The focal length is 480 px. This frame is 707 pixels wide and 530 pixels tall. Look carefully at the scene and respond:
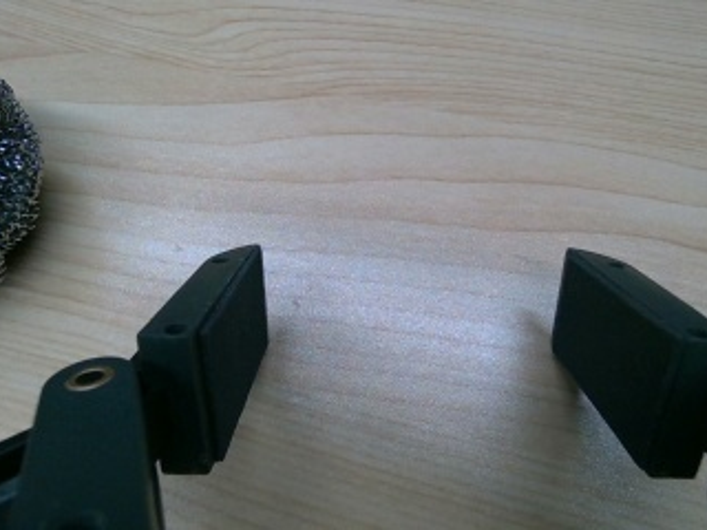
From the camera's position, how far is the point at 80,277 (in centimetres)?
11.7

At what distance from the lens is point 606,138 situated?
0.135 m

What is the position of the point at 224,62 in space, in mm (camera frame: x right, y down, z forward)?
(-40, -64, 152)

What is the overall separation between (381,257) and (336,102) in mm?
54

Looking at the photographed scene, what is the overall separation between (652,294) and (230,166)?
0.343 ft

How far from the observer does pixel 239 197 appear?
0.417ft

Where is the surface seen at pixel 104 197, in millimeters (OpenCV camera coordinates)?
(-65, -18, 128)

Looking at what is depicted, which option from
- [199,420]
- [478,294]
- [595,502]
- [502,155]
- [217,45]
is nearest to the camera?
[199,420]

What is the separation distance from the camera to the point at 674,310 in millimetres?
67

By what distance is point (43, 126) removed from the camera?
0.141m

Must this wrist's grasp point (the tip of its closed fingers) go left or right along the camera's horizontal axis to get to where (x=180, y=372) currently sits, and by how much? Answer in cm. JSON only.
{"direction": "left", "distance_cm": 3.6}

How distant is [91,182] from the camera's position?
131 millimetres

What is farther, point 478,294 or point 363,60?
point 363,60

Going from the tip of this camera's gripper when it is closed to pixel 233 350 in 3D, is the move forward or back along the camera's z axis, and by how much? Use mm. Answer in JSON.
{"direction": "back", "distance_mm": 36}

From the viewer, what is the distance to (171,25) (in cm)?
16.2

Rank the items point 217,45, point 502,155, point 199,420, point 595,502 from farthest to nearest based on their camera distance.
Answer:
point 217,45 → point 502,155 → point 595,502 → point 199,420

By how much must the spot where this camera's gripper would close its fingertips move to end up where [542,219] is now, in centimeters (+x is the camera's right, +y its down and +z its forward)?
(3.5, -1.8, 1.0)

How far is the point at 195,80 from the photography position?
0.149 m

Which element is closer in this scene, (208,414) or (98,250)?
(208,414)

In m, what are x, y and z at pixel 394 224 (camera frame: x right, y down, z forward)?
(0.011, -0.010, 0.122)

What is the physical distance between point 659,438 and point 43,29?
0.202 m

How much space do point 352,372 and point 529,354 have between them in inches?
1.55

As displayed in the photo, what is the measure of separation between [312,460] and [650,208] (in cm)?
10.5

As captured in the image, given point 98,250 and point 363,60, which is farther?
point 363,60

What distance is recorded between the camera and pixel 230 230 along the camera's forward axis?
0.122m

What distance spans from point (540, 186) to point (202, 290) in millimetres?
93

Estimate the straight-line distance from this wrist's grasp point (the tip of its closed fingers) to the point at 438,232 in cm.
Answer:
1.9
